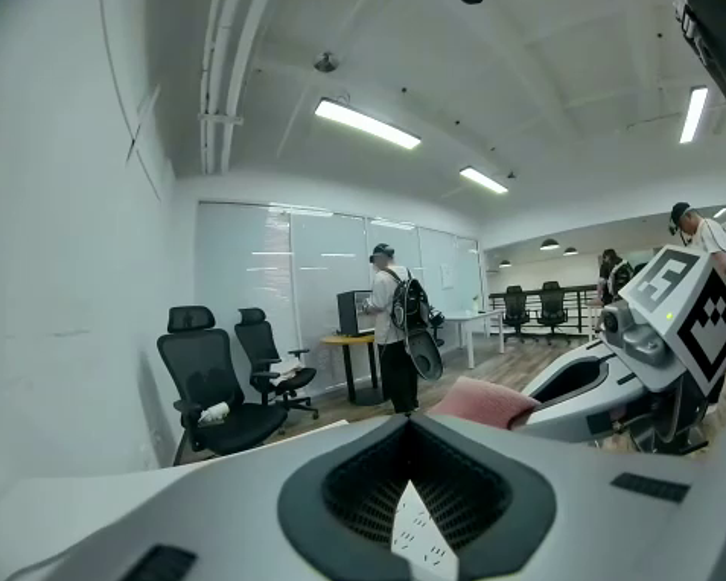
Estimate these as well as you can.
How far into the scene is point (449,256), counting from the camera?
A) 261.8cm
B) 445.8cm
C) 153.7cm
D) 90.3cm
B
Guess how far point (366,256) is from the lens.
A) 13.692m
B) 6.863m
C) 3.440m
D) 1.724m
C
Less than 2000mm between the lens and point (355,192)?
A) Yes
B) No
B
